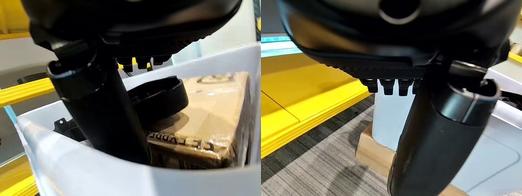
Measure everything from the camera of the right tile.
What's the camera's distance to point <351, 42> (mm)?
Looks like 51 millimetres.

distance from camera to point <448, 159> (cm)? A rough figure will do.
Depth: 7 centimetres.

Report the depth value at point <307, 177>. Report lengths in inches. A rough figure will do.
Roughly 19 inches.

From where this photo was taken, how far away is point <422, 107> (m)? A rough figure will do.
0.06 metres from the camera.

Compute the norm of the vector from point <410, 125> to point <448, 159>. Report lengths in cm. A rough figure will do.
approx 3 centimetres

